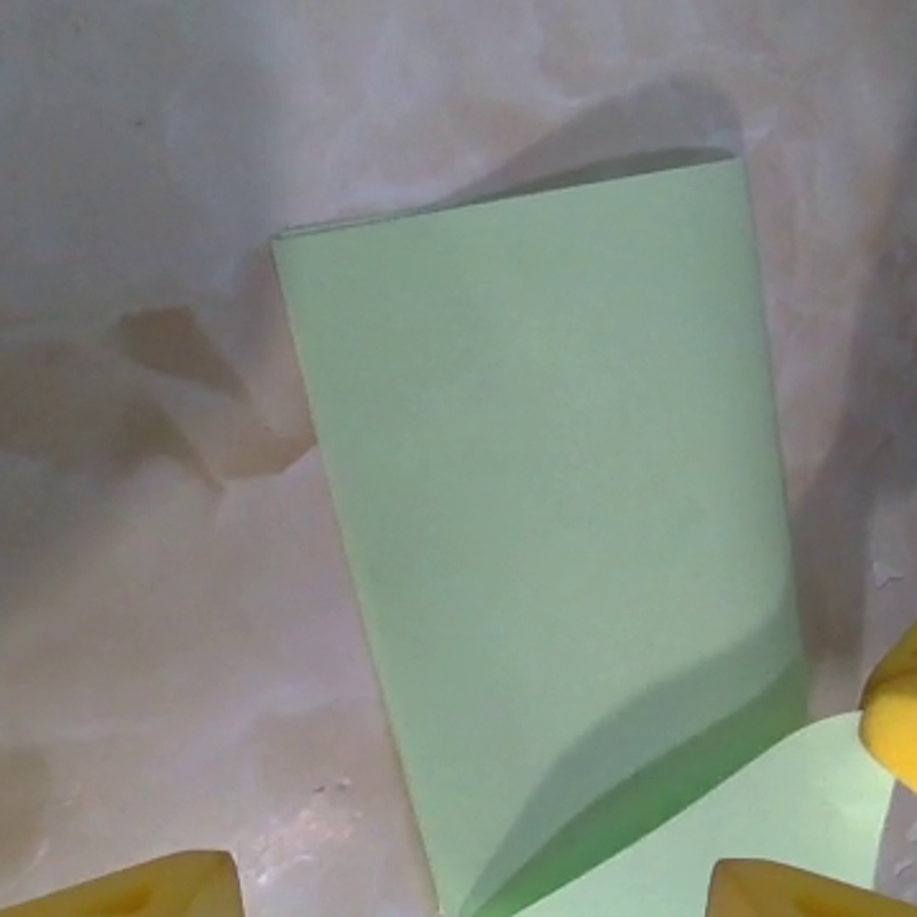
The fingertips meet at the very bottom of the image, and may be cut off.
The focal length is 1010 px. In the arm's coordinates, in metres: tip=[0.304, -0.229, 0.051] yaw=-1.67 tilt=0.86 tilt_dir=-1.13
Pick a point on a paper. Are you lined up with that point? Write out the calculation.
Paper: pixel (537, 366)
Going straight down, the gripper lands at: (258, 813)
Offset right in the image ≈ 0.046 m
Offset up in the image ≈ 0.057 m
Image right, in the arm's axes = (cos(yaw), sin(yaw)) = (cos(-1.67), sin(-1.67)) = (-0.099, -0.995)
Image up, in the arm's axes = (-sin(yaw), cos(yaw)) = (0.995, -0.099)
Move = offset right * image right + offset up * image up = 0.046 * (-0.099, -0.995) + 0.057 * (0.995, -0.099) = (0.052, -0.051) m
New position = tip + move = (0.304, -0.229) + (0.052, -0.051) = (0.356, -0.280) m
Length of the move = sqrt(0.052^2 + (-0.051)^2) = 0.073 m
Lined up (within 0.02 m)? 0.073 >= 0.02, so no
